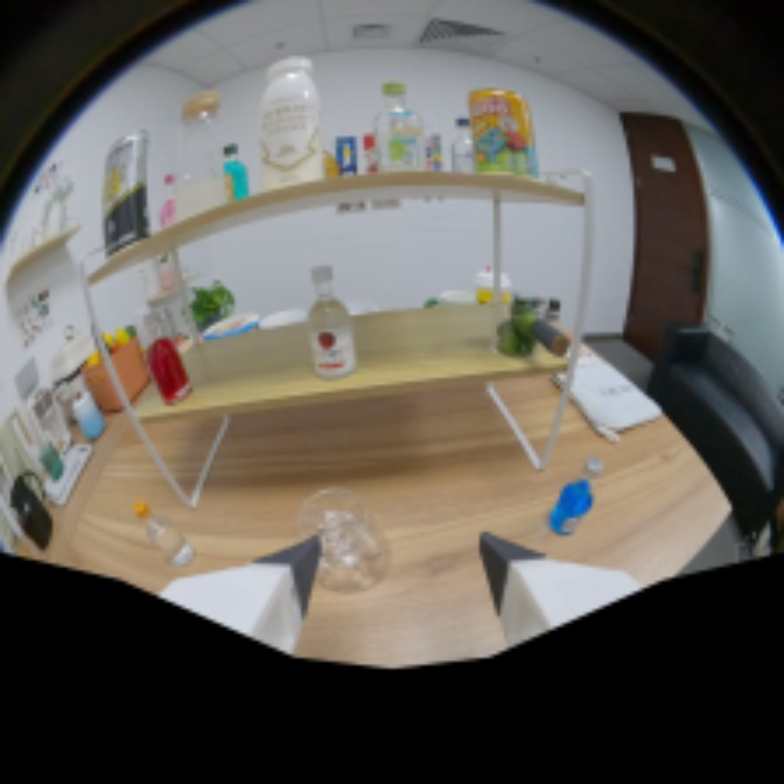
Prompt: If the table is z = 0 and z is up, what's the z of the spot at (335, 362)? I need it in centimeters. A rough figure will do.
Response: 18 cm

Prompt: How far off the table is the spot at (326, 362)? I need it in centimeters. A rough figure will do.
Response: 18 cm

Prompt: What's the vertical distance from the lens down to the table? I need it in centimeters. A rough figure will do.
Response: 30 cm

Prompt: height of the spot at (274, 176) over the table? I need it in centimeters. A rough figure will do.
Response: 34 cm

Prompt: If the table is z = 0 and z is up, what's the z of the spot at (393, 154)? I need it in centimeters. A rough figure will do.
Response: 35 cm

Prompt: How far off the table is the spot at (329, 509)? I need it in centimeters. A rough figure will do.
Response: 5 cm

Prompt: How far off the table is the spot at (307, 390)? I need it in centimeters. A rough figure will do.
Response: 16 cm

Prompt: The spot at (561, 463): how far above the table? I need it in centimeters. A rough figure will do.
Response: 0 cm

